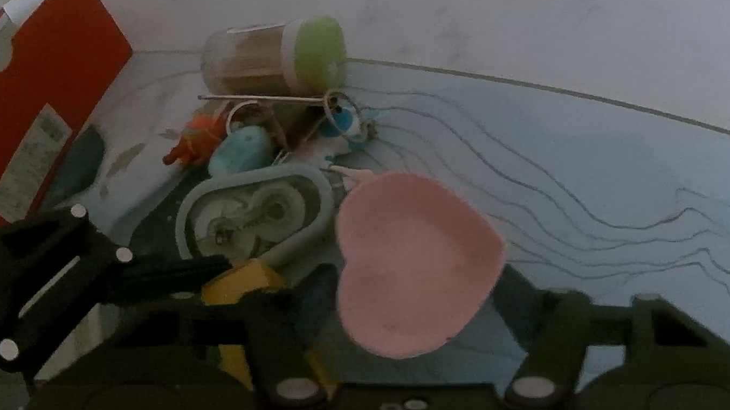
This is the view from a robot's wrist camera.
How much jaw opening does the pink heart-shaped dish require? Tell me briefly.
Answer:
5.4 cm or so.
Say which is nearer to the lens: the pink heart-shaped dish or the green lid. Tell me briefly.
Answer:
Going with the pink heart-shaped dish.
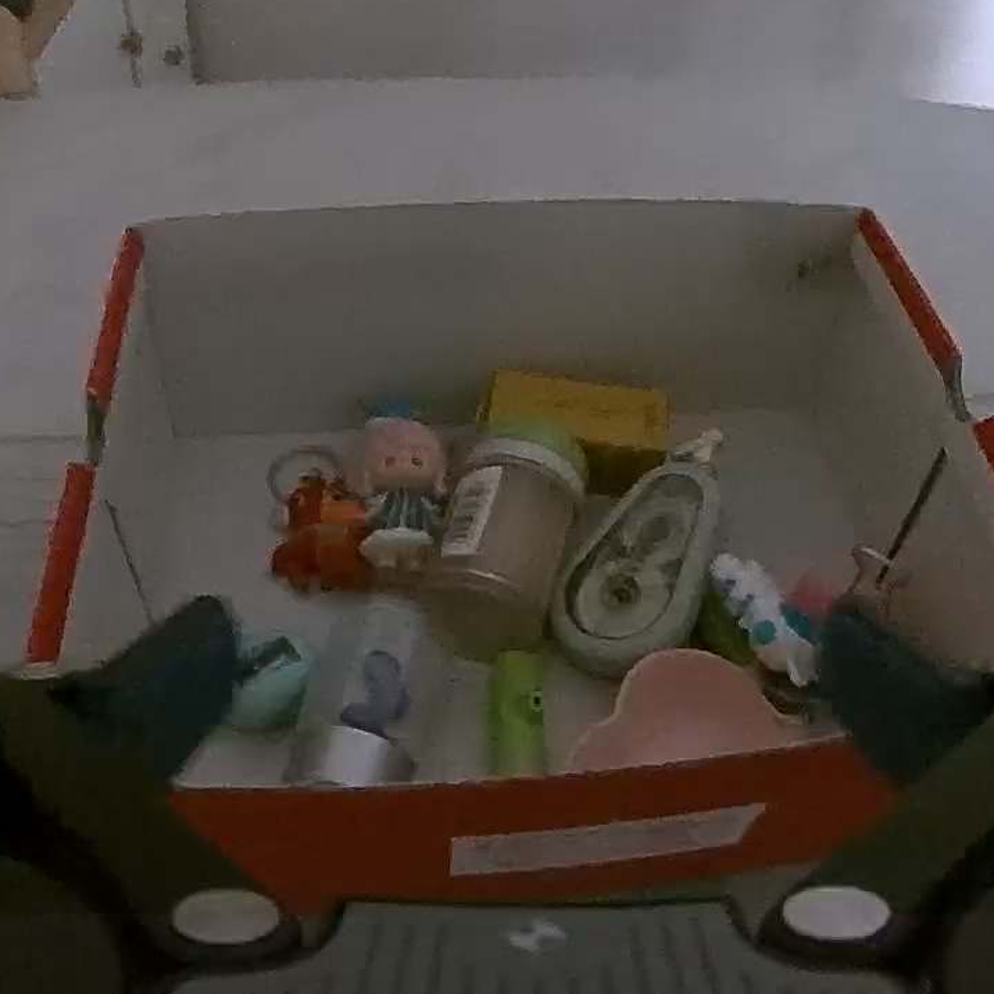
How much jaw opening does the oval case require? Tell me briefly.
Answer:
4.6 cm or so.
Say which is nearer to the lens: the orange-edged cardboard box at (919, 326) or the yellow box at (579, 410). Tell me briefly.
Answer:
Going with the orange-edged cardboard box.
